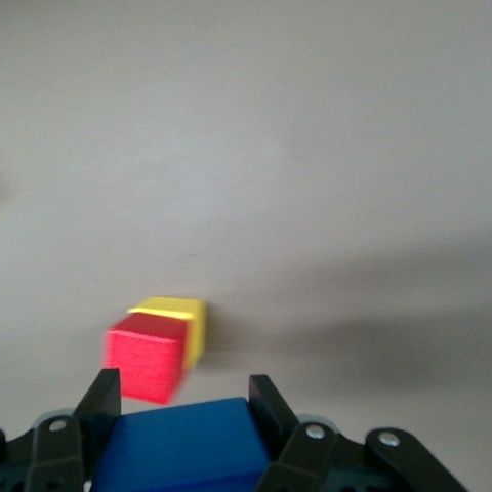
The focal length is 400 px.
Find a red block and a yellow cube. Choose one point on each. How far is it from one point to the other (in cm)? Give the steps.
Red block: at (144, 345), depth ≈ 26.3 cm
Yellow cube: at (191, 310), depth ≈ 33.1 cm
Gap across the image ≈ 3.0 cm
Depth gap = 33.1 - 26.3 = 6.8 cm
Total distance = sqrt(gap across the image^2 + depth gap^2) = sqrt(3.0^2 + 6.8^2) = 7.4 cm
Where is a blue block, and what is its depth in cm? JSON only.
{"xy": [200, 446], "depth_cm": 11.6}
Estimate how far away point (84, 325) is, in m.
0.386
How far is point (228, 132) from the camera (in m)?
0.342
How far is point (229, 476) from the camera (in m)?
0.104
